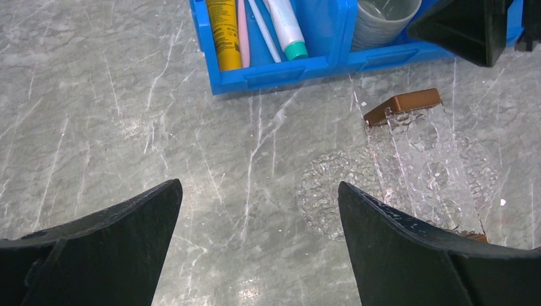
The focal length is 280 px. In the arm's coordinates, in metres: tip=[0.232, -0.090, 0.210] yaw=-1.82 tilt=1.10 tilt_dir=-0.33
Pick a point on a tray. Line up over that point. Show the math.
Tray: pixel (408, 166)
Where the gripper would land: (242, 200)
Error right in the image ≈ 0.227 m
Error up in the image ≈ 0.048 m
Image right, in the arm's axes = (cos(yaw), sin(yaw)) = (cos(-1.82), sin(-1.82)) = (-0.247, -0.969)
Image up, in the arm's axes = (-sin(yaw), cos(yaw)) = (0.969, -0.247)
Move = error right · image right + error up · image up = 0.227 · (-0.247, -0.969) + 0.048 · (0.969, -0.247) = (-0.010, -0.232) m
New position = tip + move = (0.232, -0.090) + (-0.010, -0.232) = (0.222, -0.322) m
Distance to move = √((-0.010)² + (-0.232)²) = 0.232 m
Already lined up (within 0.02 m)? 0.232 ≥ 0.02, so no
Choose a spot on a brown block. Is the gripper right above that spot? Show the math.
Brown block: pixel (403, 105)
Where the gripper would land: (242, 200)
Error right in the image ≈ 0.173 m
Error up in the image ≈ 0.104 m
Image right, in the arm's axes = (cos(yaw), sin(yaw)) = (cos(-1.82), sin(-1.82)) = (-0.247, -0.969)
Image up, in the arm's axes = (-sin(yaw), cos(yaw)) = (0.969, -0.247)
Move = error right · image right + error up · image up = 0.173 · (-0.247, -0.969) + 0.104 · (0.969, -0.247) = (0.058, -0.193) m
New position = tip + move = (0.232, -0.090) + (0.058, -0.193) = (0.290, -0.283) m
Distance to move = √(0.058² + (-0.193)²) = 0.202 m
Lined up (within 0.02 m)? 0.202 ≥ 0.02, so no
